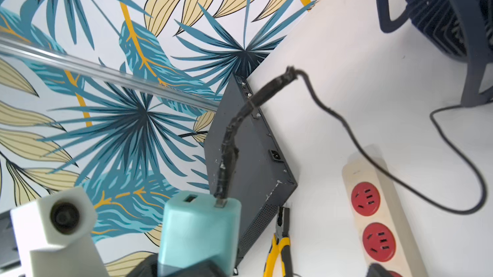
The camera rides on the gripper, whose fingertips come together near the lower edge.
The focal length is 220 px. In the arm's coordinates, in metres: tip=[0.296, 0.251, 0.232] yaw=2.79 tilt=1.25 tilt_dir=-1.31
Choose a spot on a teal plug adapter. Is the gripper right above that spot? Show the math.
Teal plug adapter: pixel (199, 230)
Spot straight below the gripper: (477, 268)
Gap right in the image ≈ -0.028 m
Gap up in the image ≈ 0.018 m
Image right, in the arm's axes = (cos(yaw), sin(yaw)) = (cos(2.79), sin(2.79)) = (-0.939, 0.344)
Image up, in the arm's axes = (-sin(yaw), cos(yaw)) = (-0.344, -0.939)
Move = gap right * image right + gap up * image up = -0.028 * (-0.939, 0.344) + 0.018 * (-0.344, -0.939) = (0.020, -0.027) m
Target = tip + move = (0.296, 0.251) + (0.020, -0.027) = (0.316, 0.224) m
Distance to move = sqrt(0.020^2 + (-0.027)^2) = 0.034 m
Lined up (within 0.02 m)? 0.034 >= 0.02, so no
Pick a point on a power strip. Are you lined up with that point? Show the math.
Power strip: pixel (388, 189)
Spot straight below the gripper: (477, 268)
Gap right in the image ≈ -0.050 m
Gap up in the image ≈ 0.074 m
Image right, in the arm's axes = (cos(yaw), sin(yaw)) = (cos(2.79), sin(2.79)) = (-0.939, 0.344)
Image up, in the arm's axes = (-sin(yaw), cos(yaw)) = (-0.344, -0.939)
Move = gap right * image right + gap up * image up = -0.050 * (-0.939, 0.344) + 0.074 * (-0.344, -0.939) = (0.021, -0.087) m
Target = tip + move = (0.296, 0.251) + (0.021, -0.087) = (0.317, 0.164) m
Distance to move = sqrt(0.021^2 + (-0.087)^2) = 0.089 m
Lined up (within 0.02 m)? 0.089 >= 0.02, so no
